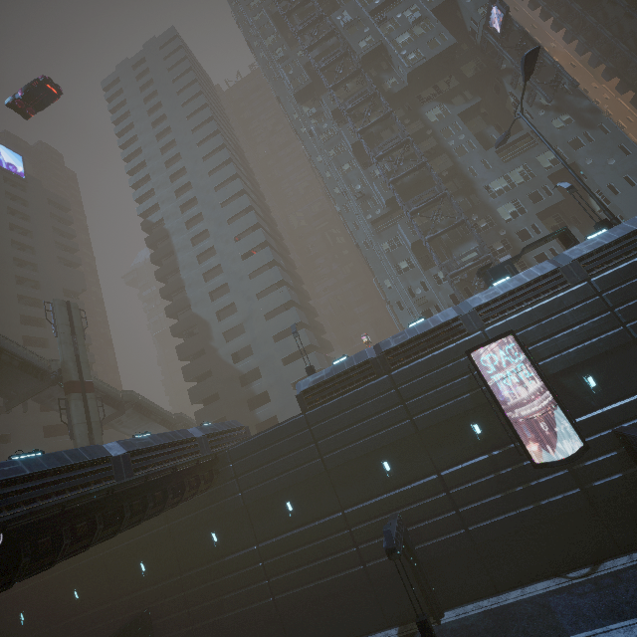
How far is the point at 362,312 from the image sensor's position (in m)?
68.2

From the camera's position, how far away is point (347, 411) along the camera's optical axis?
19.8 m

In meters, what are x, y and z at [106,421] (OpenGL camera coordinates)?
(-21.48, -10.46, -32.34)

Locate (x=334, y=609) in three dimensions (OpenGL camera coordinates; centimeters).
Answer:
(93, -1641, -1795)

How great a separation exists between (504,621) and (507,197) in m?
34.3

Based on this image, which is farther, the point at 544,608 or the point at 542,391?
the point at 542,391

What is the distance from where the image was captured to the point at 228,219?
43.6 metres

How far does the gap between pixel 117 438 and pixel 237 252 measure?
96.6 ft

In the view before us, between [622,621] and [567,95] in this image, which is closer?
[622,621]

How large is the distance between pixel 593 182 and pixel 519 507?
32296 millimetres

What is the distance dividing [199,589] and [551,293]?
92.0 ft

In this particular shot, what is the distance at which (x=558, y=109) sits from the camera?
110 feet

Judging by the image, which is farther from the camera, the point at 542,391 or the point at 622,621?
the point at 542,391

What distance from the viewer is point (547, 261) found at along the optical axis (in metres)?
18.9

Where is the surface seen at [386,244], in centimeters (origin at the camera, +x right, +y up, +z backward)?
(776, 844, -3625)

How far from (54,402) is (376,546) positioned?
3102cm

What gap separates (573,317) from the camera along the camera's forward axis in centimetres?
1719

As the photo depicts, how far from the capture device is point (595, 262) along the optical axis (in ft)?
58.1

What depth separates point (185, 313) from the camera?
141 feet

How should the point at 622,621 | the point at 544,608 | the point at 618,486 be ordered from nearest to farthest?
1. the point at 622,621
2. the point at 544,608
3. the point at 618,486

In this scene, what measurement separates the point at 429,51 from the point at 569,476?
43.2m

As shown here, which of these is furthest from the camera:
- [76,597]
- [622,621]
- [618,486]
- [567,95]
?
[567,95]

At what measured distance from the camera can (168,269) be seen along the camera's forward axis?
147ft
